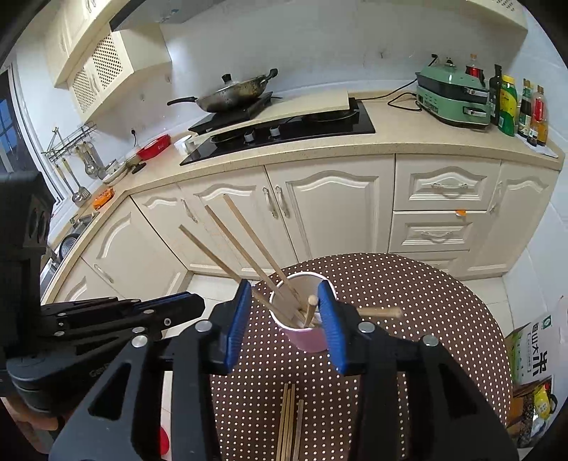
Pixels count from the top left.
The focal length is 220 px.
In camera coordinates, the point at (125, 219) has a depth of 35.6 inches.
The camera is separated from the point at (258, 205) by 31.1 inches.
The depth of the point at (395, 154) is 20.6 inches.
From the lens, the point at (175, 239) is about 43.6 inches away.
